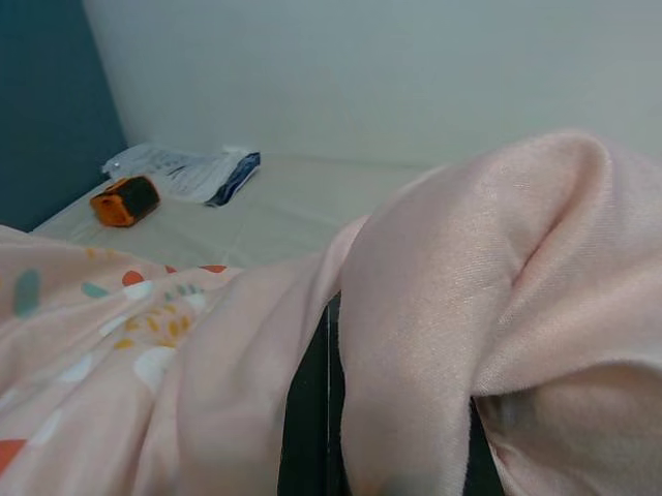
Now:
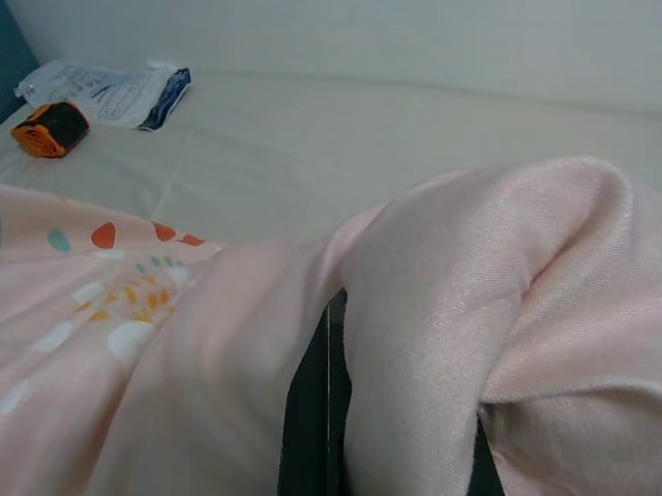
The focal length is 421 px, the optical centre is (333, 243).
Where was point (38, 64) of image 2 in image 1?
[127, 147]
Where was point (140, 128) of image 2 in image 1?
[206, 204]
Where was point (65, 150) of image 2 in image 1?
[134, 220]
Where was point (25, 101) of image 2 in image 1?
[109, 177]
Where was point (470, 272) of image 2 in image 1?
moved
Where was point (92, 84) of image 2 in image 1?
[170, 164]
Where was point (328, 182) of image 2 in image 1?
hidden
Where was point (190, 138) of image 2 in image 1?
[253, 215]
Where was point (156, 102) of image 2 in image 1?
[225, 182]
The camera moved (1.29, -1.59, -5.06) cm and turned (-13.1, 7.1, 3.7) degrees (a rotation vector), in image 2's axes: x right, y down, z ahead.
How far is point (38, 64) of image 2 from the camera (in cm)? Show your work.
In image 1: (127, 147)
Lens distortion: small
With the camera's turn undone = (127, 147) rotated by (13.1, -7.1, -3.7) degrees = (26, 44)
Disparity in y = 44 - 64 = -20 px
Pixels from centre = 44 - 243 = -199 px
Depth = (focal length * move down - pixels from centre * move ahead) / disparity = (421 * (-1.59) - (-199) * (-5.06)) / (-20) = (-669.39 - 1006.94) / (-20) = -1676.33 / (-20) = 83.8 cm
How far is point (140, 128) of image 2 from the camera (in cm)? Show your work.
In image 1: (206, 204)
Lens distortion: small
With the camera's turn undone = (206, 204) rotated by (13.1, -7.1, -3.7) degrees = (133, 110)
Disparity in y = 110 - 128 = -18 px
Pixels from centre = 110 - 243 = -133 px
Depth = (focal length * move down - pixels from centre * move ahead) / disparity = (421 * (-1.59) - (-133) * (-5.06)) / (-18) = (-669.39 - 672.98) / (-18) = -1342.37 / (-18) = 74.6 cm
